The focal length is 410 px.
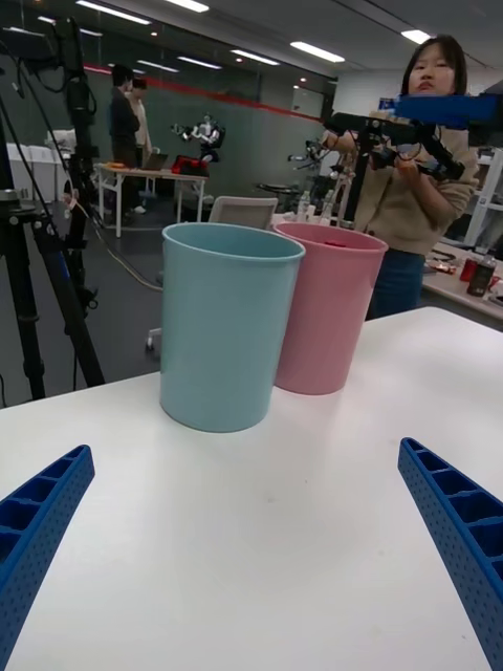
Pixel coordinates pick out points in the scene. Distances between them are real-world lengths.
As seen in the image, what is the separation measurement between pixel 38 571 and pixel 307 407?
0.45m

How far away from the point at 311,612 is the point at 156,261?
3.79 m

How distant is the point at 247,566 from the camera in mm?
320

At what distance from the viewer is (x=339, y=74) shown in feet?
18.56

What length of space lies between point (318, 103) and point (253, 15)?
1.53 meters

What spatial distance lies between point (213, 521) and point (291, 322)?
0.862 ft

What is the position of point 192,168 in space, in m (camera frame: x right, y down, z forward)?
(-0.611, -1.795, 4.349)

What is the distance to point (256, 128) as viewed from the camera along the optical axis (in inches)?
219.16

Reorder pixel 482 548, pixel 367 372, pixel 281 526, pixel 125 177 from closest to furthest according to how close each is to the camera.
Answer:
1. pixel 482 548
2. pixel 281 526
3. pixel 367 372
4. pixel 125 177

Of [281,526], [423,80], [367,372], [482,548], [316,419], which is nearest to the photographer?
[482,548]

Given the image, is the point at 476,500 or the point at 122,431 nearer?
the point at 476,500

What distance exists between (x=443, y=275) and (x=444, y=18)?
3.88 metres

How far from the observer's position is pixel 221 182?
17.954 feet

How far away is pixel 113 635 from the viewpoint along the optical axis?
0.26 meters

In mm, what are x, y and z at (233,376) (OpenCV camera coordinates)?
(-17, 41, 429)

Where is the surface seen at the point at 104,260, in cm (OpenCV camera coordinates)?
(-128.2, -67.9, 361.6)

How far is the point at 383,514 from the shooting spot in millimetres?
393

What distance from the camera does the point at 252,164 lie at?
563.6 cm

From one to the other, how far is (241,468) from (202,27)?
19.224 feet

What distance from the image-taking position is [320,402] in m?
0.56

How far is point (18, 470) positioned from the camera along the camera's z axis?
36.5cm

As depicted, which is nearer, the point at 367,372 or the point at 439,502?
the point at 439,502

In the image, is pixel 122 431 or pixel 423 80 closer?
pixel 122 431
